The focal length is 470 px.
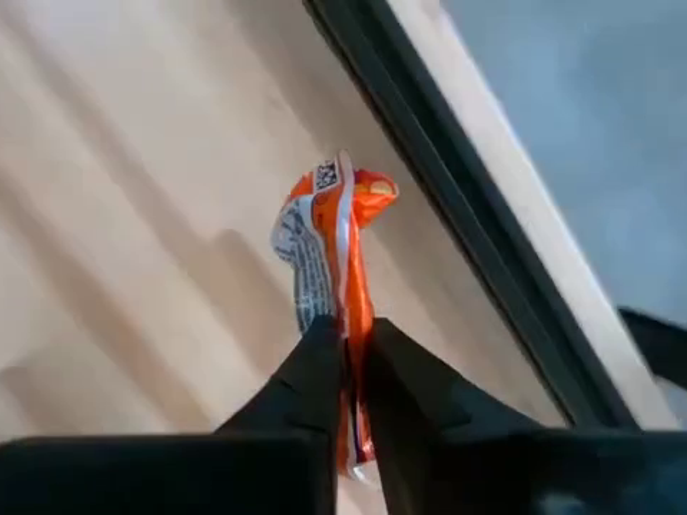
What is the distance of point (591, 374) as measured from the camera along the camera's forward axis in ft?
0.652

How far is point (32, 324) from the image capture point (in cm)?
16.7

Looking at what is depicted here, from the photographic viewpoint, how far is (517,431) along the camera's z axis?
0.059 m

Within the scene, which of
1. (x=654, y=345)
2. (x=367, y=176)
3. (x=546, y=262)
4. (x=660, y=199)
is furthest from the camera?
(x=660, y=199)

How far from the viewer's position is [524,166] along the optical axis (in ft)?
0.596

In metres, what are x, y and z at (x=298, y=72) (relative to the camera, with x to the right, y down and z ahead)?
(-0.017, -0.068, 0.171)

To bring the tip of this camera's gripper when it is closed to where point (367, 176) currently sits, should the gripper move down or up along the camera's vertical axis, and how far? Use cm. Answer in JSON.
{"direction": "up", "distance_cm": 3.6}

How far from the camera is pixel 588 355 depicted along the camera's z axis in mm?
195

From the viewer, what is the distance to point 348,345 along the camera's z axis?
95 mm

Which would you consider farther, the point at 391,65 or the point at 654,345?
the point at 654,345

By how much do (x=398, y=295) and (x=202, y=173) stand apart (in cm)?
9.0

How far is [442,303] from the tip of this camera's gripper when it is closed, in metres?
0.091

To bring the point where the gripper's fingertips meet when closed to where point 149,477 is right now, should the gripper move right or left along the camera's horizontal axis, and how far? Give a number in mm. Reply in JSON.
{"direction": "left", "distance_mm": 17}

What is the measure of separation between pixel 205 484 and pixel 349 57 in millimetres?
165

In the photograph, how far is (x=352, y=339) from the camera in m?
0.095

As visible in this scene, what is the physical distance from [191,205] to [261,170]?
29 millimetres

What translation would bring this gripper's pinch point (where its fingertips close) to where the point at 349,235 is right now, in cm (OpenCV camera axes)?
(-0.2, -2.3, -1.4)

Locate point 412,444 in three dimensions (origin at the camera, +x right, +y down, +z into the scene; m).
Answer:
(0.010, 0.027, 0.068)

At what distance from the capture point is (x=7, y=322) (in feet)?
0.542

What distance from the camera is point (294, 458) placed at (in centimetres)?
3.4

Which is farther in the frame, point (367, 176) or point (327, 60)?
point (327, 60)

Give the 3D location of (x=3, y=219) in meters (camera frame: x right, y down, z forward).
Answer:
(-0.124, -0.014, 0.160)

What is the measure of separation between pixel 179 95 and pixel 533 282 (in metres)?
0.153

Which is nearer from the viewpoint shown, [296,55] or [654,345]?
[296,55]

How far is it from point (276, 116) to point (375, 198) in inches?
3.37

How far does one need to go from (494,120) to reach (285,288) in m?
0.101

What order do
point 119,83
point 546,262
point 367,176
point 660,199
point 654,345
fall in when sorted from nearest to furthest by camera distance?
point 367,176
point 119,83
point 546,262
point 654,345
point 660,199
